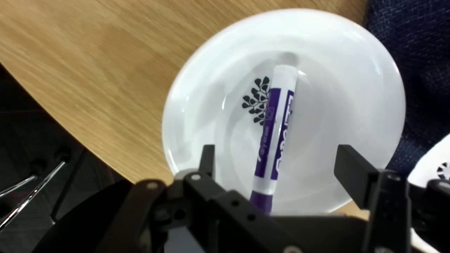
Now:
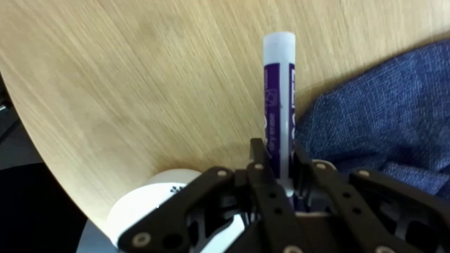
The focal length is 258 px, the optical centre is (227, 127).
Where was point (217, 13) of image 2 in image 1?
out of view
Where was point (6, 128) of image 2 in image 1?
[74, 180]
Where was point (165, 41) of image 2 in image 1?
out of view
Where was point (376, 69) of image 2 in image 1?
out of view
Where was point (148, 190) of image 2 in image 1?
[210, 56]
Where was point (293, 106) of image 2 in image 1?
moved
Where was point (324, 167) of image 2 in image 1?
on the gripper
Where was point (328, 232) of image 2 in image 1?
on the gripper
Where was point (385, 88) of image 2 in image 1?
out of view
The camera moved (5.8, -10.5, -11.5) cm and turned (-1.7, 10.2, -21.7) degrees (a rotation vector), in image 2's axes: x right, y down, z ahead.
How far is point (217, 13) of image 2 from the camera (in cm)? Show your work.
In image 1: out of view, so can't triangulate
Depth by eye ≈ 22.0 cm
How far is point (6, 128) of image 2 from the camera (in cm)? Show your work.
In image 1: (74, 180)
Lens distortion: small
Without the rotation = (74, 180) rotated by (1.7, -10.2, 21.7) degrees = (-4, 101)
Disparity in y = 101 - 128 = -27 px
Pixels from centre = 101 - 127 = -26 px
Depth = (focal length × move down - pixels from centre × move ahead) / disparity = (258 × (-10.5) - (-26) × (-11.5)) / (-27) = (-2709 - 299) / (-27) = -3008 / (-27) = 111.4 cm
